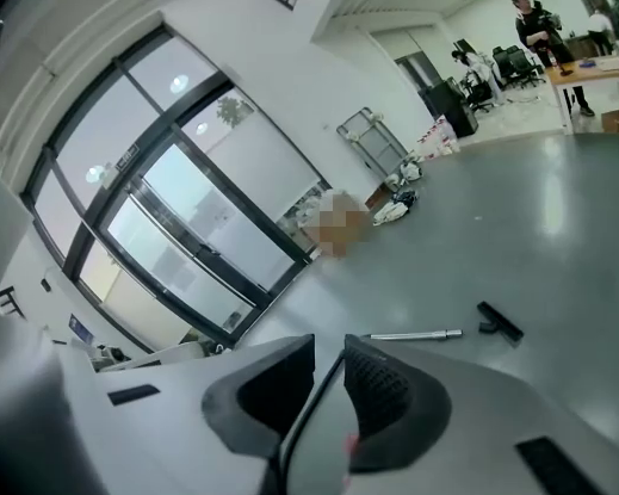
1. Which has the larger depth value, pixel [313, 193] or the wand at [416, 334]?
pixel [313, 193]
